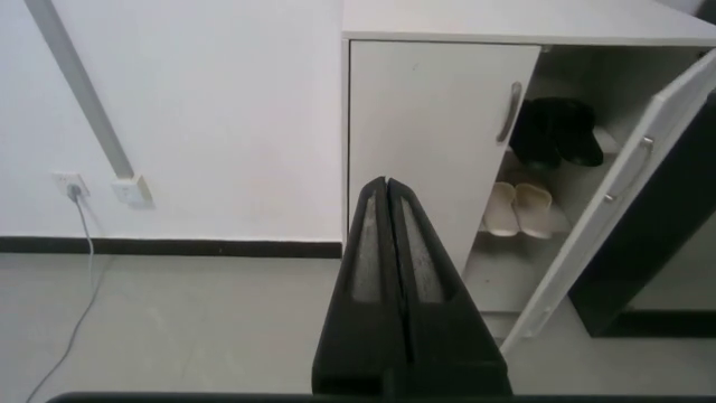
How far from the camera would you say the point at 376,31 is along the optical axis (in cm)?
49.8

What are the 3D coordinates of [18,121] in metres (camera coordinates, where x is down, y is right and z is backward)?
(-0.220, -0.870, -0.947)

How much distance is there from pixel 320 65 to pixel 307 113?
128 millimetres

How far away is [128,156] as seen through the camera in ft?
3.323

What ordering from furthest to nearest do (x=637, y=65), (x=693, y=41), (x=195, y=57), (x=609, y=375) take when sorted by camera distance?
(x=609, y=375), (x=195, y=57), (x=637, y=65), (x=693, y=41)

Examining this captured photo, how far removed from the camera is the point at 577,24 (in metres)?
0.540

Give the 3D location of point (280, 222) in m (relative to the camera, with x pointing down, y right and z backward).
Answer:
(0.050, -0.240, -1.179)

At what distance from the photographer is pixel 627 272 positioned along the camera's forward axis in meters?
0.963

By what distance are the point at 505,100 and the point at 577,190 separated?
441mm

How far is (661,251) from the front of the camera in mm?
861

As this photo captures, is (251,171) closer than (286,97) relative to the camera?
No

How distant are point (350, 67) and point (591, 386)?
1048 millimetres

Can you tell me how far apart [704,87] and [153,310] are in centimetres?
138.3

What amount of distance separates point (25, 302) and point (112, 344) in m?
0.351

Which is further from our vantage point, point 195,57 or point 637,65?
point 195,57

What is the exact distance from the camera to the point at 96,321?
110.1 centimetres

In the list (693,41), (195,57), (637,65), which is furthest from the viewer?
(195,57)

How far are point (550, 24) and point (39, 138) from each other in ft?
3.997

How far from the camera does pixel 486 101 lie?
57.5 cm

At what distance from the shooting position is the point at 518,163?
1.000 m

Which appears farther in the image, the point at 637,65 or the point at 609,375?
the point at 609,375

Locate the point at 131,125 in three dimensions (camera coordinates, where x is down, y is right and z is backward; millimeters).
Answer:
(-209, -580, -950)

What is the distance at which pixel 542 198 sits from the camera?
931 mm
